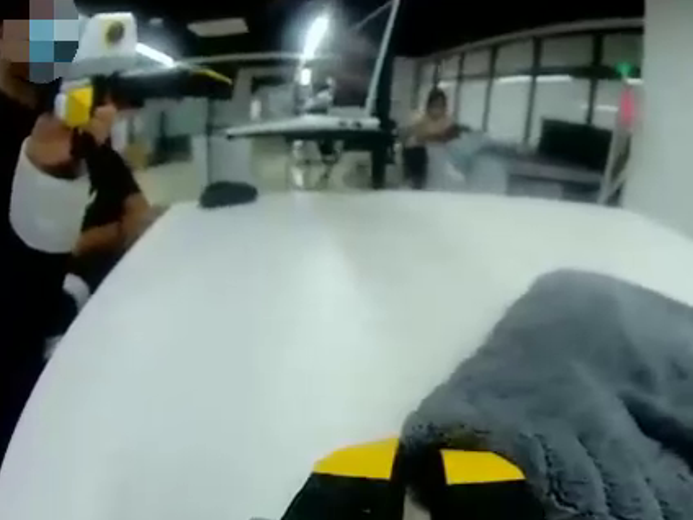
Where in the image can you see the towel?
(615, 399)

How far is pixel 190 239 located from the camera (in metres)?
0.396

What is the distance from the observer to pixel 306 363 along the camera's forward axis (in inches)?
7.93

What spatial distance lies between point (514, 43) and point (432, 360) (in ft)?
16.932

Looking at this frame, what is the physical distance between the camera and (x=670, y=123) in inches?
57.65

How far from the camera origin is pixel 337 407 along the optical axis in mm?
169

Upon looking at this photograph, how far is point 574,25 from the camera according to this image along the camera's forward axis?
2602 mm

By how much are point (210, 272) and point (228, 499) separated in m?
0.232

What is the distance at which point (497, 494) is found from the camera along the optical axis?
65 mm

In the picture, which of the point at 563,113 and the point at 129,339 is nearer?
the point at 129,339

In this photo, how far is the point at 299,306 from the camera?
262 millimetres

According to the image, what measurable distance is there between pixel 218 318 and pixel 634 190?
276.4cm

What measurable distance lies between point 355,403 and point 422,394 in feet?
0.123

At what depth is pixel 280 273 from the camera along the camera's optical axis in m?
0.314

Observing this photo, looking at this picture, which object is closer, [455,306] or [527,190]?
[455,306]

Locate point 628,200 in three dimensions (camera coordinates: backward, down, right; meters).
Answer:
(-1.923, -0.495, 2.052)

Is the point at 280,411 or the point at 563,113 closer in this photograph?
the point at 280,411

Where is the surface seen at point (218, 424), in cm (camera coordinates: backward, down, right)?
(-15.4, 8.1, -6.9)
